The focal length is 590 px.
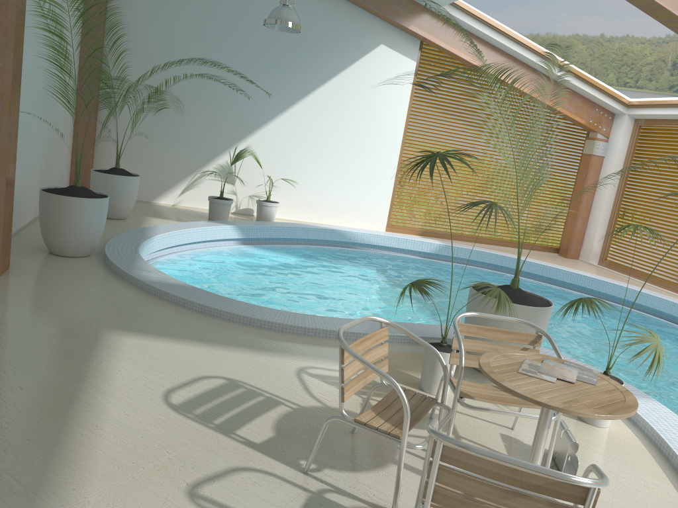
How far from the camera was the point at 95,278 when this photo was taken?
5.44 m

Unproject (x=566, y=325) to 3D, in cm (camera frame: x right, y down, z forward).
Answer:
(301, 95, 776)

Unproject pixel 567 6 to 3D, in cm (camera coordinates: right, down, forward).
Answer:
(648, -702, 1662)

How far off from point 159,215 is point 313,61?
12.7 ft

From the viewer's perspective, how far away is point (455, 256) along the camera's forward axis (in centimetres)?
1091

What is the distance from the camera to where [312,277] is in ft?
26.3

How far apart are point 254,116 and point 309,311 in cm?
515

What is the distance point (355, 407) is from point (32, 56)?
546 cm

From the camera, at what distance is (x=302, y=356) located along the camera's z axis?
4.41 meters

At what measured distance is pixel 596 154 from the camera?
1197 centimetres

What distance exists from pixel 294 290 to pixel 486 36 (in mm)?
6402

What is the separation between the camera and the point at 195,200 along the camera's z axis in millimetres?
10501

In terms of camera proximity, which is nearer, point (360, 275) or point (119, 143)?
point (360, 275)

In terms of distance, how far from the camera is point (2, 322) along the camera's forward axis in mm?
4089

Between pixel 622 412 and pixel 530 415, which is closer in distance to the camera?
pixel 622 412

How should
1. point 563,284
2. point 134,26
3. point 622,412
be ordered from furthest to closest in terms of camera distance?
point 563,284 → point 134,26 → point 622,412

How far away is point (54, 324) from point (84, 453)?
1742 millimetres

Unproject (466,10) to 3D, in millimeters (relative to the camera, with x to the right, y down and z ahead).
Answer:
(2210, -4230, 10179)

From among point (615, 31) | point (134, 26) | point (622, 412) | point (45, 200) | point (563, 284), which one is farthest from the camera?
point (615, 31)

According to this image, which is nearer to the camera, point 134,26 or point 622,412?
point 622,412

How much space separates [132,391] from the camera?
11.2ft

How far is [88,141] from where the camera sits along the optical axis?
954 cm

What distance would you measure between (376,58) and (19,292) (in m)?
7.85
